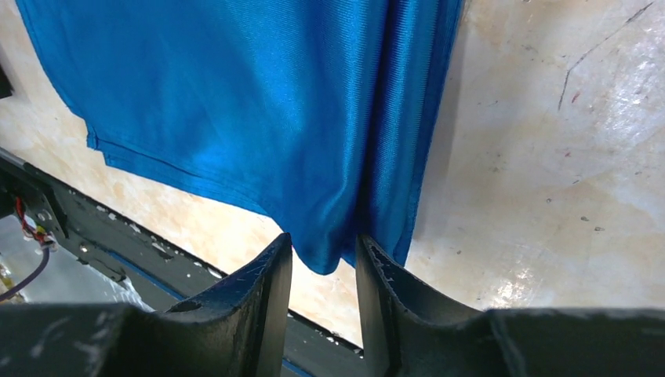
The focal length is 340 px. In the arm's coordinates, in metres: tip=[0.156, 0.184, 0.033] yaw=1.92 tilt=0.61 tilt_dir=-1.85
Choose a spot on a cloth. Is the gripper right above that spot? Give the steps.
Cloth: pixel (257, 101)
Going straight down, the gripper lands at: (326, 235)
Gap right in the image ~ -0.046 m
Gap up in the image ~ 0.050 m
Image right, in the arm's axes = (cos(yaw), sin(yaw)) = (cos(1.92), sin(1.92)) = (-0.342, 0.940)
Image up, in the arm's axes = (-sin(yaw), cos(yaw)) = (-0.940, -0.342)
Move = gap right * image right + gap up * image up = -0.046 * (-0.342, 0.940) + 0.050 * (-0.940, -0.342) = (-0.031, -0.060) m
New position = tip + move = (0.156, 0.184) + (-0.031, -0.060) = (0.125, 0.124) m
Length of the move = sqrt((-0.031)**2 + (-0.060)**2) = 0.068 m
Lined up (within 0.02 m)? 0.068 >= 0.02, so no
